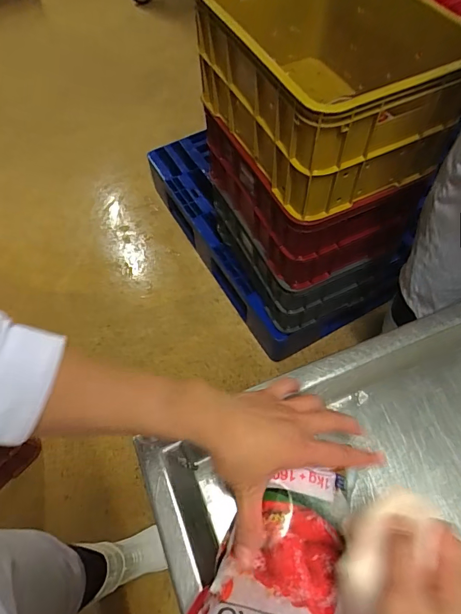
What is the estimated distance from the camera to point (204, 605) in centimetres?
34.2

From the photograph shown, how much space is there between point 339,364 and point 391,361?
71mm

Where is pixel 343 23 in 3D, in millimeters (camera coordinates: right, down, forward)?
(262, -656, 937)

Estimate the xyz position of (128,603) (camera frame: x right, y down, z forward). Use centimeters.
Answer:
(-26.3, 76.1, 104.0)

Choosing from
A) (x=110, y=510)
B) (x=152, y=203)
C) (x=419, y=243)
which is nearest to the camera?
(x=419, y=243)

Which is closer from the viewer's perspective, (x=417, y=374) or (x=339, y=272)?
(x=417, y=374)

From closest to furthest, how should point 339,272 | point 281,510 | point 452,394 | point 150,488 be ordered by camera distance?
point 281,510 → point 150,488 → point 452,394 → point 339,272

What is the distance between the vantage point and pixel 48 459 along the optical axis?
1.192 metres

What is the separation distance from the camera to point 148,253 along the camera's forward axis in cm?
164.4

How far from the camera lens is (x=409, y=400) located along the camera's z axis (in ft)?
1.594

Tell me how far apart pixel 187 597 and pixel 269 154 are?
74.2 centimetres

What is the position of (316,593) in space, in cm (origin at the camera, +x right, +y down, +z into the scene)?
(7.1, 23.6, 33.3)

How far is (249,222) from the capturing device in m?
1.082

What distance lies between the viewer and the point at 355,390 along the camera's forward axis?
483 mm

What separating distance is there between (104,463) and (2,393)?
106.3 cm

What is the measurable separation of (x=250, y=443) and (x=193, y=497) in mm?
154

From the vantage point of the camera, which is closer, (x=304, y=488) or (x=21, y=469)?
(x=304, y=488)

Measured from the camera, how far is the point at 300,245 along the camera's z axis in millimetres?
921

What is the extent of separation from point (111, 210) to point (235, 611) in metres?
1.652

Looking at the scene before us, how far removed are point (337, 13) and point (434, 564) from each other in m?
1.083

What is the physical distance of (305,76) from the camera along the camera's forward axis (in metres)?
1.113

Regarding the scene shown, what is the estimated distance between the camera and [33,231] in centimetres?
174.3
